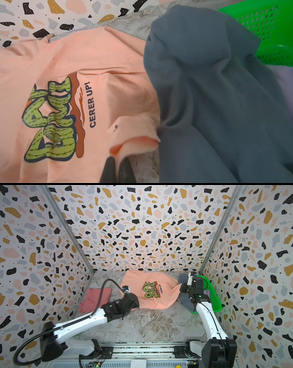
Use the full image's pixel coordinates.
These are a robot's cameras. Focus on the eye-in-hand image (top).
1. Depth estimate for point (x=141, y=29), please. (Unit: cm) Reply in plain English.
The distance between the lens and point (x=141, y=29) is 43.6 centimeters.
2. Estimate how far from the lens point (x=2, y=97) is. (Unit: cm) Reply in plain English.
In this image, the depth of point (x=2, y=97) is roughly 43.7 centimeters.
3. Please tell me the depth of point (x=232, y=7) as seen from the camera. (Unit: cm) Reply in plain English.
The distance from the camera to point (x=232, y=7) is 29.1 centimeters.
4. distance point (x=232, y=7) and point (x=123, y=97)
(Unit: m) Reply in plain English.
The 3D distance between point (x=232, y=7) and point (x=123, y=97) comes to 0.247 meters.
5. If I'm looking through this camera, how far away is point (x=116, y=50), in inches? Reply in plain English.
Point (x=116, y=50) has a depth from the camera of 16.6 inches.
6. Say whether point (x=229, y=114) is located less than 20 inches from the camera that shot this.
Yes.
